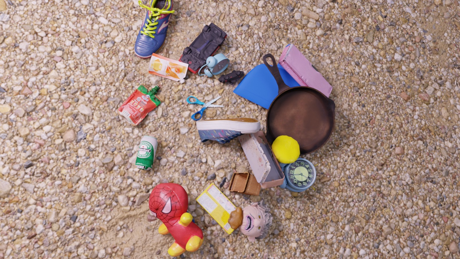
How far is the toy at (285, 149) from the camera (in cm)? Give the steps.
Edges: (271, 149), (299, 149)
Physical size ~ 9.0 cm
Size in the image = 299 - 271 = 28 px
Focal length ~ 330 px
Depth = focal length * physical size / size in the image = 330 * 9.0 / 28 = 106.1 cm
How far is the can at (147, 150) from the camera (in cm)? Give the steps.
Edges: (150, 136), (143, 169)
Physical size ~ 10.6 cm
Size in the image = sqrt((150 - 143)**2 + (169 - 136)**2) = 34 px
Depth = focal length * physical size / size in the image = 330 * 10.6 / 34 = 102.9 cm
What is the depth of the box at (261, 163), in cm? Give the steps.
Edges: (249, 133), (274, 186)
Physical size ~ 18.2 cm
Size in the image = sqrt((274 - 249)**2 + (186 - 133)**2) = 59 px
Depth = focal length * physical size / size in the image = 330 * 18.2 / 59 = 101.8 cm
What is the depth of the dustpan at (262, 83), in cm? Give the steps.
Edges: (245, 99), (281, 65)
Physical size ~ 17.0 cm
Size in the image = sqrt((281 - 245)**2 + (99 - 65)**2) = 50 px
Depth = focal length * physical size / size in the image = 330 * 17.0 / 50 = 112.2 cm
